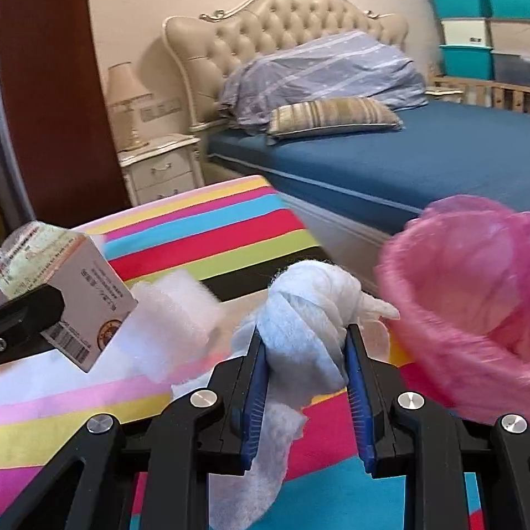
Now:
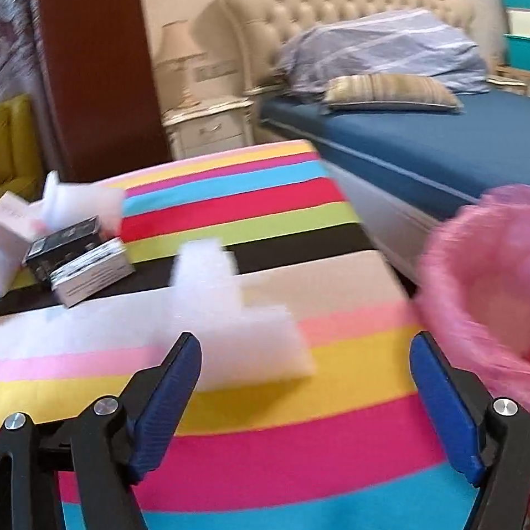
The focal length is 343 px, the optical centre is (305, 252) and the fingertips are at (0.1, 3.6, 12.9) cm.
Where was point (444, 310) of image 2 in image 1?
[402, 304]
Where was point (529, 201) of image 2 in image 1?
[466, 208]
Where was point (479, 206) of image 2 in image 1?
[423, 218]
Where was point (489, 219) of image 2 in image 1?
[432, 228]
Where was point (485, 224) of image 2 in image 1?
[429, 233]
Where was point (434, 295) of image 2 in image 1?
[393, 298]
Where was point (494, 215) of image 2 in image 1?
[436, 225]
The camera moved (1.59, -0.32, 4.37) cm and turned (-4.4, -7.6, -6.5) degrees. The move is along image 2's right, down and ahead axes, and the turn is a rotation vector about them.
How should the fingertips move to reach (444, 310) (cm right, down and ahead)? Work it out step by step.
Same point in image 1: (402, 304)
Lens distortion: too large to triangulate
Depth ~ 16.8 cm
Right of the camera ~ 7.3 cm
Down from the camera ~ 3.0 cm
Offset = (right, down, depth) - fingertips = (7.3, 3.0, 16.8) - (0.1, 3.6, 12.9) = (7.2, -0.6, 3.9) cm
Between the fingers? no
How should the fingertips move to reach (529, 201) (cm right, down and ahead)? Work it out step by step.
Same point in image 1: (466, 208)
Lens distortion: too large to triangulate
Depth ~ 25.8 cm
Right of the camera ~ 20.1 cm
Down from the camera ~ -4.6 cm
Offset = (right, down, depth) - fingertips = (20.1, -4.6, 25.8) - (0.1, 3.6, 12.9) = (20.0, -8.2, 12.9) cm
Between the fingers? no
